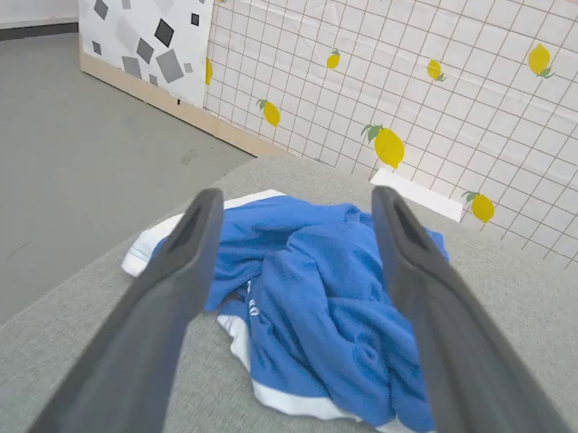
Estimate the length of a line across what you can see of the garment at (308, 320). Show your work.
Actual span ≈ 15.8 cm
Endpoints: (263, 192), (343, 417)
Span in pixels = √((343 - 263)² + (417 - 192)²) = 239 px
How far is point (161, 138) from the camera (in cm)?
118.3
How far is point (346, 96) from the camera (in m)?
0.967
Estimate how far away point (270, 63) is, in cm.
102.7
